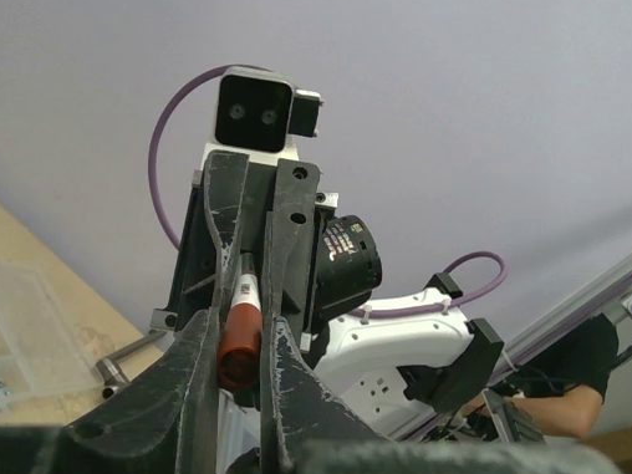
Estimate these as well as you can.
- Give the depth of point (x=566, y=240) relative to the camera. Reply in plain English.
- From the viewpoint of this photo, point (x=566, y=240) is 867 millimetres away.
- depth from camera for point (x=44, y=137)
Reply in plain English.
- Relative to the camera, point (x=44, y=137) sits at a depth of 785 millimetres.
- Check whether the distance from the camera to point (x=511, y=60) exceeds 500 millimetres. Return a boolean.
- True
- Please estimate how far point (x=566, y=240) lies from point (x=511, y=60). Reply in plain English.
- Taking depth into account, point (x=566, y=240) and point (x=511, y=60) are 295 millimetres apart.
